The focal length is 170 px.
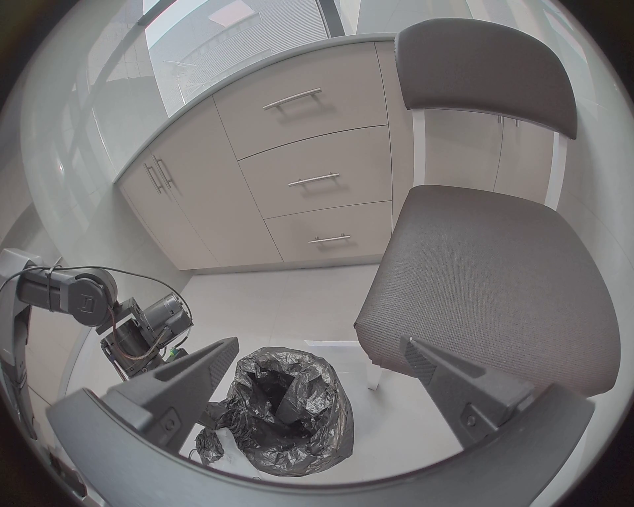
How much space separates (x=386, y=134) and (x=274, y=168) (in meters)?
0.331

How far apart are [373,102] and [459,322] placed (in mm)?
479

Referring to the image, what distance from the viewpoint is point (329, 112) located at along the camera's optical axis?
35.7cm

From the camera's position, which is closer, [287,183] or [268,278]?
[287,183]

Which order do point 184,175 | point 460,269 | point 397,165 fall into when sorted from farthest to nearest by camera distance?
point 184,175 → point 397,165 → point 460,269

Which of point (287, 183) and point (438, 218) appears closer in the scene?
point (438, 218)

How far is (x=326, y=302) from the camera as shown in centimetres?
67.7

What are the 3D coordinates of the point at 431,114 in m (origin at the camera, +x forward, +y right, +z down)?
(0.312, 0.297, -0.360)

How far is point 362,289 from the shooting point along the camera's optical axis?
2.244 feet

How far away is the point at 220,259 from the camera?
80.9cm

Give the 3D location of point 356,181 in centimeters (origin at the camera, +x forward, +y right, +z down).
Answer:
(47.8, 11.8, -21.2)

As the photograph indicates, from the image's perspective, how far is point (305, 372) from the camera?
277mm

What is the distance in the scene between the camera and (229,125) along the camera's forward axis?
393mm

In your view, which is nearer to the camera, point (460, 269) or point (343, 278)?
point (460, 269)

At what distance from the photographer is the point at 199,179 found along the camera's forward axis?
0.518m

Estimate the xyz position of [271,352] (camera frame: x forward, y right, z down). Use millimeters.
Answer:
(321, -94, 207)

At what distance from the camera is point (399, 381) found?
0.399m

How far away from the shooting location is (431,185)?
308 mm

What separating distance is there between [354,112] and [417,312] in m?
0.461

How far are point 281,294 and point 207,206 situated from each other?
0.492m

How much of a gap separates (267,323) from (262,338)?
6.7 centimetres

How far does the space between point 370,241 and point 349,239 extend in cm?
7.9

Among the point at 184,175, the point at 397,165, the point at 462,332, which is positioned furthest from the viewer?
the point at 184,175
